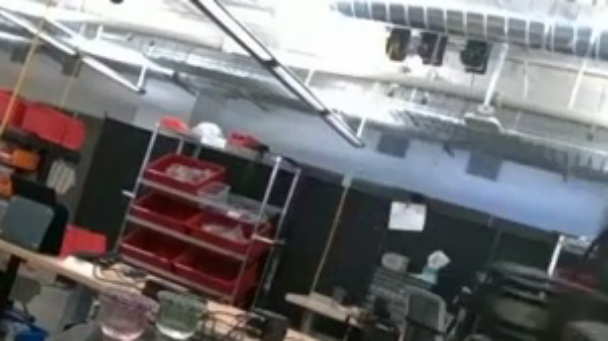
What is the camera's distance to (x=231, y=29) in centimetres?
447.2

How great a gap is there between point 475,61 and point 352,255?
148.2 cm

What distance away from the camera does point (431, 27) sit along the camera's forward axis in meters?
3.94

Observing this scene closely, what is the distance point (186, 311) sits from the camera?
1.532 feet

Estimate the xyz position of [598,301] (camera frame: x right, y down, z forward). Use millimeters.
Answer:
(179, 80, 396)

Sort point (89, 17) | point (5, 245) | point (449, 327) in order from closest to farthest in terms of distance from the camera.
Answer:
point (5, 245), point (449, 327), point (89, 17)

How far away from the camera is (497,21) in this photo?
3.68 meters

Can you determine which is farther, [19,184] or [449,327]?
[449,327]

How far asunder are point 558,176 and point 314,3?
1954 mm

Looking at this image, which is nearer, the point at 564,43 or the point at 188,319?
the point at 188,319

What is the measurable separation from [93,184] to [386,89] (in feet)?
7.43

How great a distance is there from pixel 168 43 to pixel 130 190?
116.0cm

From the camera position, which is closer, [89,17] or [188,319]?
[188,319]

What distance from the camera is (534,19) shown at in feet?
11.75

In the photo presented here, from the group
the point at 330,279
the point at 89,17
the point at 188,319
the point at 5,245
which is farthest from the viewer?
the point at 89,17

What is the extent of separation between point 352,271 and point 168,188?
1412 mm

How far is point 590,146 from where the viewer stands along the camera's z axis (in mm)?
4234

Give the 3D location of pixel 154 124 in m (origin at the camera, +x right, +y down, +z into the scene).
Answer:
(-1.156, -0.350, 5.081)

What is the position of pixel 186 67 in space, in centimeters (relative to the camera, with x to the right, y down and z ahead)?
(-90.1, -77.7, 509.7)

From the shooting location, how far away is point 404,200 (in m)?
4.52

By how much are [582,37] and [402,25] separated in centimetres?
99.4

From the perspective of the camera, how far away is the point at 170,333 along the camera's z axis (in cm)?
45.9

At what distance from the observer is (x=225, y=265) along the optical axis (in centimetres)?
447.2
